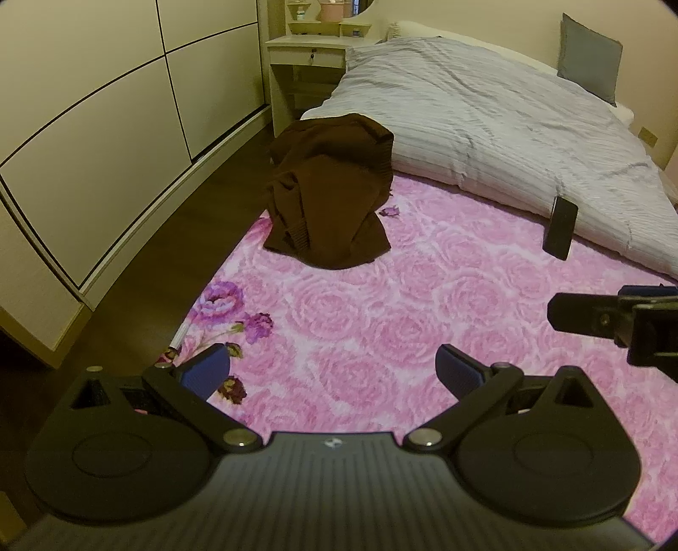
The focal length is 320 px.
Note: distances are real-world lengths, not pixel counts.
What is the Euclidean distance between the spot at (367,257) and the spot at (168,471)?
58.2 cm
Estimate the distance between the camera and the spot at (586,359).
47.9 cm
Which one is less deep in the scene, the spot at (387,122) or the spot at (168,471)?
the spot at (168,471)
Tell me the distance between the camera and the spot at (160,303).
120.9 cm
